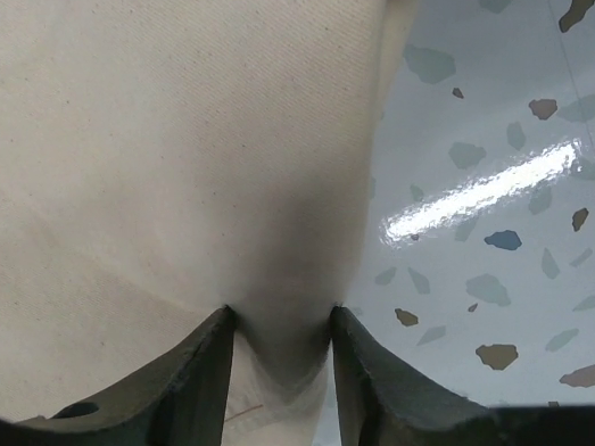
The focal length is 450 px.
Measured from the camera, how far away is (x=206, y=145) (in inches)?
5.74

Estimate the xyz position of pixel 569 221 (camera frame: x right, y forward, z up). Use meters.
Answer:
(0.119, 0.190, 0.001)

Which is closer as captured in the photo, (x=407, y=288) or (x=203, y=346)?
(x=203, y=346)

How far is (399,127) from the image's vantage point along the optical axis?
0.187 metres

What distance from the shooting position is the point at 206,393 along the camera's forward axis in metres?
0.099

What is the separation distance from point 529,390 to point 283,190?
16.7 cm

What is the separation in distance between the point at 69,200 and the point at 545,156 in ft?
0.629

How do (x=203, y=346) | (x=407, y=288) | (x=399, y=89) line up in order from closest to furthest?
(x=203, y=346) < (x=399, y=89) < (x=407, y=288)

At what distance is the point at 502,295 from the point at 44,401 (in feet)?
0.668

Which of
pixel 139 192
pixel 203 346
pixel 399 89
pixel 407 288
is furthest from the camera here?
pixel 407 288

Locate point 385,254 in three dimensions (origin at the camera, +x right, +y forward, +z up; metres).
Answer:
(0.040, 0.202, -0.014)

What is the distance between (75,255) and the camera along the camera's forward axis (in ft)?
0.562

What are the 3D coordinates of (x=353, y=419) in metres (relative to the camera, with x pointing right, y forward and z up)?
(0.012, 0.091, -0.041)

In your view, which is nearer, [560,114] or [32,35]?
[32,35]

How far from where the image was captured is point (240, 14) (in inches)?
5.08

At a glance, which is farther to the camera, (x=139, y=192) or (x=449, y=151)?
(x=449, y=151)

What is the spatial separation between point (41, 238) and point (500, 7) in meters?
0.198

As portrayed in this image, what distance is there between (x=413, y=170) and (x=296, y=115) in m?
0.076

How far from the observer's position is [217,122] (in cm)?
14.2

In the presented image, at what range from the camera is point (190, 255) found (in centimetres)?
16.2

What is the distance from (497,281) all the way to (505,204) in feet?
0.119

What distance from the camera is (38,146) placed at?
16.5cm

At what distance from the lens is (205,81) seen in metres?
0.139
